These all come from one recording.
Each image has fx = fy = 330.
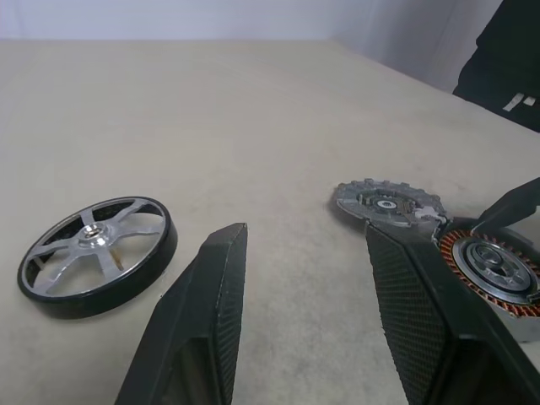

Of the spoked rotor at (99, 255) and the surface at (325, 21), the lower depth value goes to the spoked rotor at (99, 255).
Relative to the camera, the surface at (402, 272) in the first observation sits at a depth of 7.4 cm.
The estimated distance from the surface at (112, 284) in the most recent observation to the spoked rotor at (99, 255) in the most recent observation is 2.2 cm.
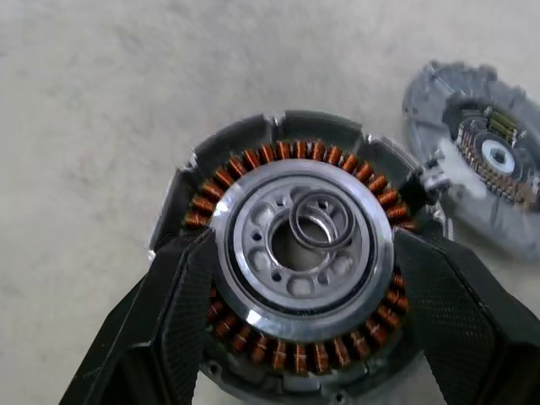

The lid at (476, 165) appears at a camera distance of 12.5 cm.
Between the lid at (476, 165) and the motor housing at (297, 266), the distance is 7.9 cm.
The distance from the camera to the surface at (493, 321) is 5.9 cm.
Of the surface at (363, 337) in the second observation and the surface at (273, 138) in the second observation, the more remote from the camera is the surface at (273, 138) in the second observation.
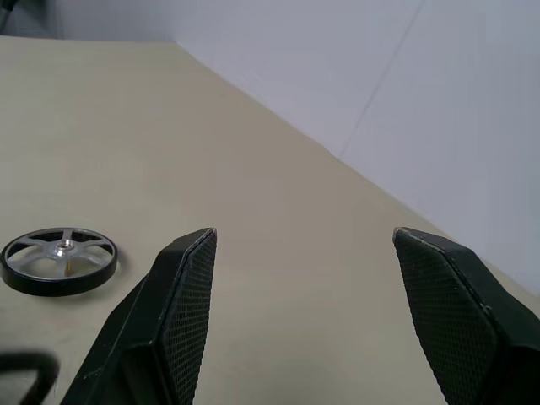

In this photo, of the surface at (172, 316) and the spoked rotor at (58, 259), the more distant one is the spoked rotor at (58, 259).
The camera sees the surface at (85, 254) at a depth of 28.6 cm.
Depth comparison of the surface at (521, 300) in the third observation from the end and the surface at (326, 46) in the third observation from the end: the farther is the surface at (326, 46) in the third observation from the end.
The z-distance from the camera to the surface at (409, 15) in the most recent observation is 56.4 cm.
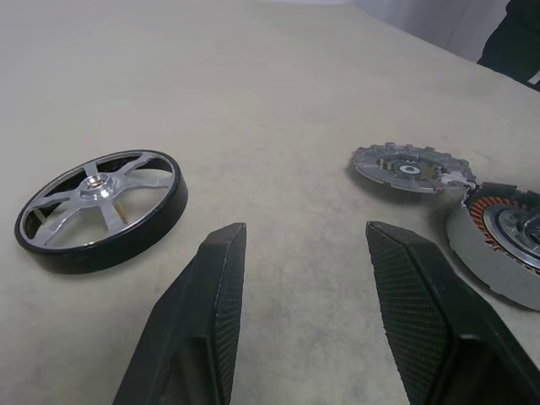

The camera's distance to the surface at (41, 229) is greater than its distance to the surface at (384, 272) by 8.9 cm.
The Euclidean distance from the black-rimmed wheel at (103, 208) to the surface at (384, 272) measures 13.9 cm.
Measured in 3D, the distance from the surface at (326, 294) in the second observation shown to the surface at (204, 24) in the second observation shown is 15.0 cm.
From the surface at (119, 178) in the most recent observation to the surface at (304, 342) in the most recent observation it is 13.0 cm.
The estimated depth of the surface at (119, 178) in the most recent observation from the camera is 18.2 cm.
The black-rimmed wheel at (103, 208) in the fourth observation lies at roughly 16.6 cm from the camera.
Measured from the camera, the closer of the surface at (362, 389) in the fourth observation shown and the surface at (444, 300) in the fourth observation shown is the surface at (444, 300) in the fourth observation shown.
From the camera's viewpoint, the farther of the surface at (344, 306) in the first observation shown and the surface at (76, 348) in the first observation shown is the surface at (344, 306) in the first observation shown.
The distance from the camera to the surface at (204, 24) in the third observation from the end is 17.4 cm.
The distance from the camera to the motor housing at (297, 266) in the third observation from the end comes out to 11.2 cm.
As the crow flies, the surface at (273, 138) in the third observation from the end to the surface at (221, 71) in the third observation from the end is 6.1 cm.
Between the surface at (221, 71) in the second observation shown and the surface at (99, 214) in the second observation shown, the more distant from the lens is the surface at (221, 71) in the second observation shown.
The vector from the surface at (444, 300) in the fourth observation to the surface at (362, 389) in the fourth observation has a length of 10.2 cm.
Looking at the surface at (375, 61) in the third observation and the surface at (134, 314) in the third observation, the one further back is the surface at (375, 61) in the third observation.
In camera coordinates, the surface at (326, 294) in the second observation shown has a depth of 10.2 cm.
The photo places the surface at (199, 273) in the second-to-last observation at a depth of 8.1 cm.
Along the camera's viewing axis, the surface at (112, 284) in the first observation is 16.4 cm out.
